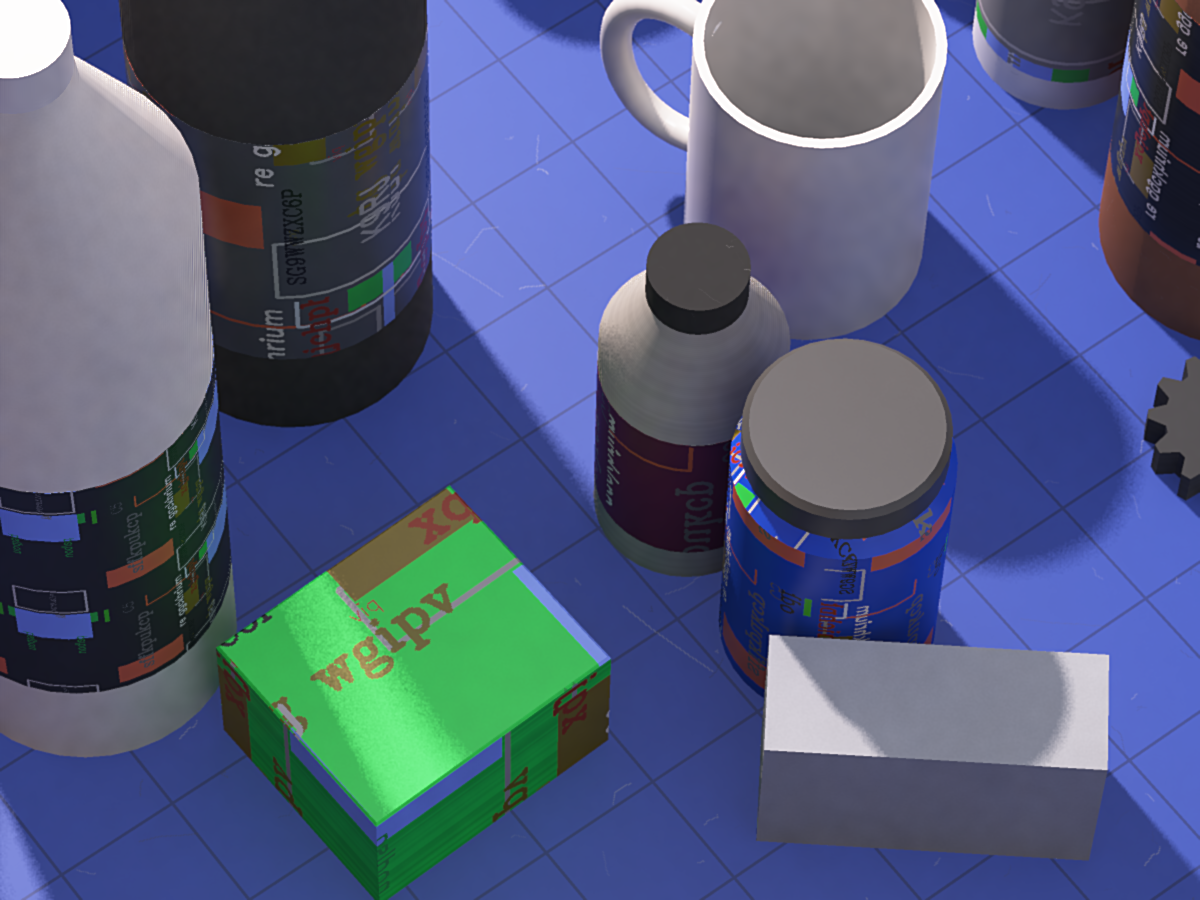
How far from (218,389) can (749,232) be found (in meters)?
0.170

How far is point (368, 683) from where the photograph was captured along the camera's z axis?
1.565 metres

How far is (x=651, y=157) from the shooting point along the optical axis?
67.83 inches

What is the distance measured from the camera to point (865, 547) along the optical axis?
1.532m

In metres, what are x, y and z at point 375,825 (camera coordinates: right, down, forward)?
(-0.064, 0.107, 1.542)

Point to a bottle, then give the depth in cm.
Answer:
[678, 396], 156.3 cm

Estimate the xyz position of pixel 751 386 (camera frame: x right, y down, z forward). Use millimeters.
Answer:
(44, -18, 1567)

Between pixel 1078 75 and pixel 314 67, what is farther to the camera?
pixel 1078 75

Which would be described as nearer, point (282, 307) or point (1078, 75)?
point (282, 307)

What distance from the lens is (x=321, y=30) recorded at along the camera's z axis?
58.80 inches

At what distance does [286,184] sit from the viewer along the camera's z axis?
155.4 centimetres

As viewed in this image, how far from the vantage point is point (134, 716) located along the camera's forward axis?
1.594 m

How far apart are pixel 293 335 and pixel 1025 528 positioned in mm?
232

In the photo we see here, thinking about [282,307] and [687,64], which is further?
[687,64]

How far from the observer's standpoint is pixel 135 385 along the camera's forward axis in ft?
4.743

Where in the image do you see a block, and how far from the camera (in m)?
(932, 747), 1.550 m

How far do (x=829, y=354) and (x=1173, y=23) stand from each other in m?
0.144

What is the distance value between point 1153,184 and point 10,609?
37.3 centimetres

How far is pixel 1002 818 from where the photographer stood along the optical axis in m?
1.577
